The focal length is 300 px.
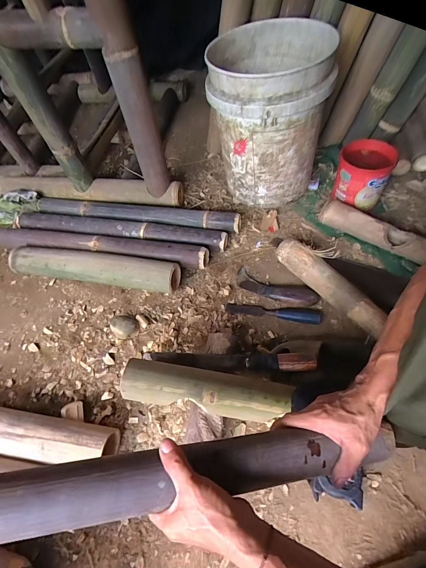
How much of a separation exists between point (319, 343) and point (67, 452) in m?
0.54

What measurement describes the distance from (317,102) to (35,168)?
91.9 centimetres

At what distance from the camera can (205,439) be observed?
22.21 inches

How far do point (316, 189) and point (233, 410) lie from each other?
2.398 feet

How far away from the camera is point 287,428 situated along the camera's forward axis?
0.41 m

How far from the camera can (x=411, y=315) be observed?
0.40m

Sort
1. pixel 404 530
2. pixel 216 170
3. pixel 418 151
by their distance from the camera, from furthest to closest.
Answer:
pixel 216 170, pixel 418 151, pixel 404 530

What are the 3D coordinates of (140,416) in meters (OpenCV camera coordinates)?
(-0.155, 0.285, 0.638)

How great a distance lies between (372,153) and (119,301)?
81.6 cm

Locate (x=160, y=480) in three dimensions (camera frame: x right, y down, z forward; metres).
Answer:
(-0.057, 0.216, 0.326)

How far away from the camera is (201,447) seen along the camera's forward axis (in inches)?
14.37

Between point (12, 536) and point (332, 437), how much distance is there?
0.36 meters

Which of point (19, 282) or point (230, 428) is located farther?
point (19, 282)

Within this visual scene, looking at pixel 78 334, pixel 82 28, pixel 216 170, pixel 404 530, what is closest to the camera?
pixel 404 530

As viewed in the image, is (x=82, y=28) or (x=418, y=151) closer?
(x=82, y=28)

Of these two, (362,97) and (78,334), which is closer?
(78,334)

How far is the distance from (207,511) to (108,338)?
0.52m

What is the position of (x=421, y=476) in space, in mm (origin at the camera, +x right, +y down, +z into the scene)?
(379, 351, 541)

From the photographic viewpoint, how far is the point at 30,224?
3.037ft

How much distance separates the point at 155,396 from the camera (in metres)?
0.53

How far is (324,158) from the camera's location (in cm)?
100.9

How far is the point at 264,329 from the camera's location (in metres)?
0.72

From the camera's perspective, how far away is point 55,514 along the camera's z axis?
0.990 feet
